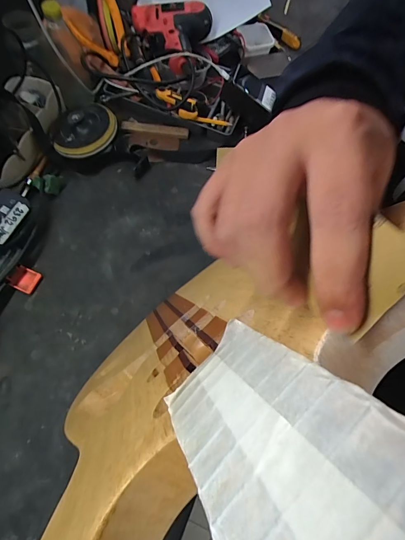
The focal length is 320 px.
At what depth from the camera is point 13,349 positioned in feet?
1.561

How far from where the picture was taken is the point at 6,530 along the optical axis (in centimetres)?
39.4

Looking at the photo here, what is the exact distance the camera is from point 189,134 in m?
0.640

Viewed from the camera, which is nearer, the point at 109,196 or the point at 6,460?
the point at 6,460

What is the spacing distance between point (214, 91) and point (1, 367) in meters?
0.623

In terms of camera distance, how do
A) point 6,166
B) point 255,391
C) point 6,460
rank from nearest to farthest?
1. point 255,391
2. point 6,460
3. point 6,166

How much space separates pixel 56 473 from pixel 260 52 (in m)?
0.840

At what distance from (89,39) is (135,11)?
10.4cm

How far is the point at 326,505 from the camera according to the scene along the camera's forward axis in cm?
7.0

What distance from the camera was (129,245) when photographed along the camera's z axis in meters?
0.554

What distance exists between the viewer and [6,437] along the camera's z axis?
434mm

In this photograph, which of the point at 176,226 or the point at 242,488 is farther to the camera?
the point at 176,226

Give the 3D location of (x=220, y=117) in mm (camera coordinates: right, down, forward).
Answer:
(36, -301, 640)

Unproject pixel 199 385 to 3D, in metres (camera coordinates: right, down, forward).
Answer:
(-0.001, 0.056, 0.158)

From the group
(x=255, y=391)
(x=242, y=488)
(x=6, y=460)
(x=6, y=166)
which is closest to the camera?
(x=242, y=488)

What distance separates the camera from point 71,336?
488 mm

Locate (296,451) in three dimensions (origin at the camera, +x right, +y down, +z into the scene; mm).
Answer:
(25, 48, 87)

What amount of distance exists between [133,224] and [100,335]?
197mm

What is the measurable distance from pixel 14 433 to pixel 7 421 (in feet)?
0.065

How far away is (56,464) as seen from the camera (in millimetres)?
426

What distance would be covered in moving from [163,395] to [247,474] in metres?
0.123

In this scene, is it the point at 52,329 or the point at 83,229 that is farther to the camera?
the point at 83,229

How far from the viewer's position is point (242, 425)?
11.1cm
